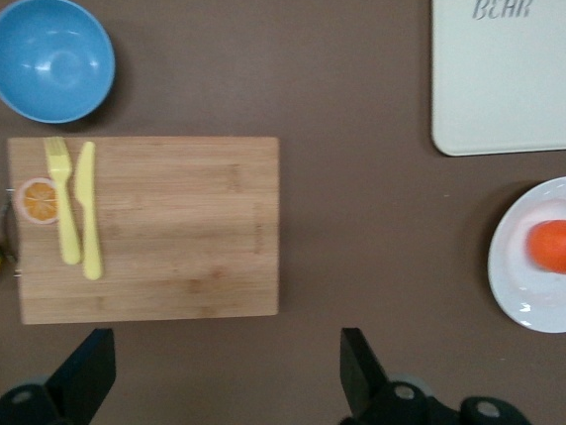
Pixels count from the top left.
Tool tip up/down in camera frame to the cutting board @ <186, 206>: up
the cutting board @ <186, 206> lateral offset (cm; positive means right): -7.4
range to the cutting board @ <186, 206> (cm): 48.9
